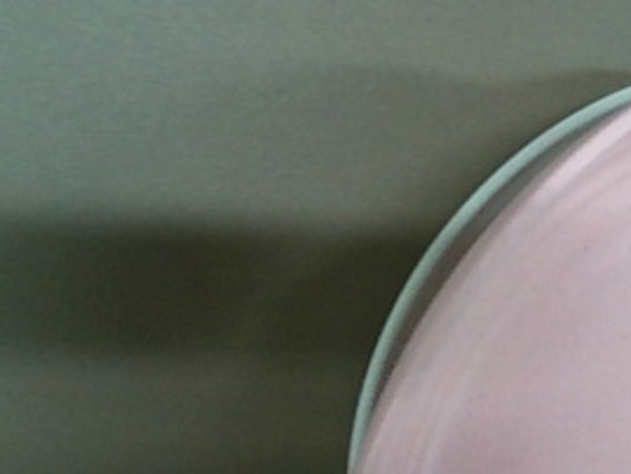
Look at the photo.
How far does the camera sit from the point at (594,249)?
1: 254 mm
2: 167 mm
2
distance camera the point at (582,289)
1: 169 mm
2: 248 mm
1
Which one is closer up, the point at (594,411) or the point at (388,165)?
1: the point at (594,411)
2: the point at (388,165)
1
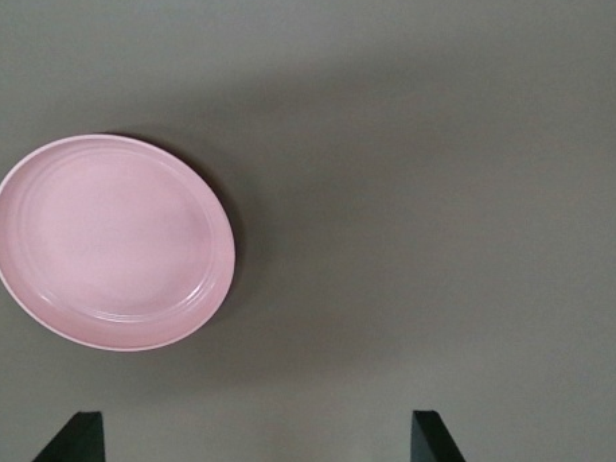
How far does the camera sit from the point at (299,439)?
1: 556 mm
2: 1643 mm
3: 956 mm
1
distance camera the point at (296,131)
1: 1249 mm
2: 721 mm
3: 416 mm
3
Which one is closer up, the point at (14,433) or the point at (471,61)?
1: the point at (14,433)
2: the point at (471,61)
2
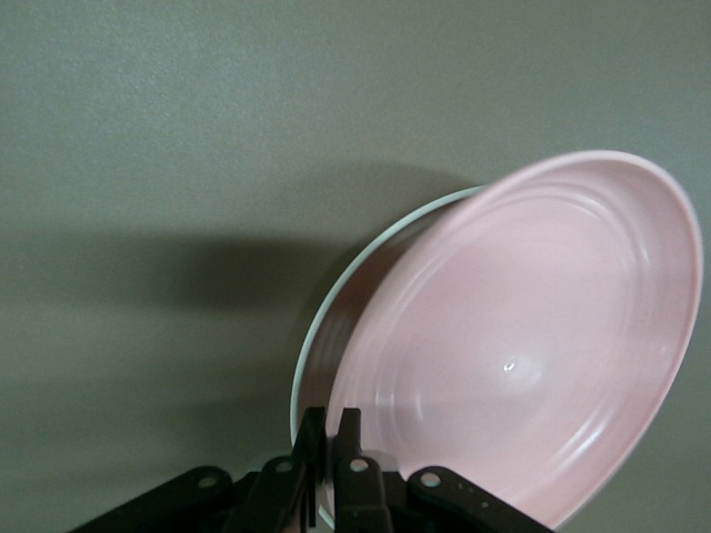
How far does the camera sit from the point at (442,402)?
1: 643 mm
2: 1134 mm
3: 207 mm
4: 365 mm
3
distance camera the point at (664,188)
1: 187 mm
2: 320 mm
1
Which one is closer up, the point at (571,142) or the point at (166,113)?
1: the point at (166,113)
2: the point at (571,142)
1
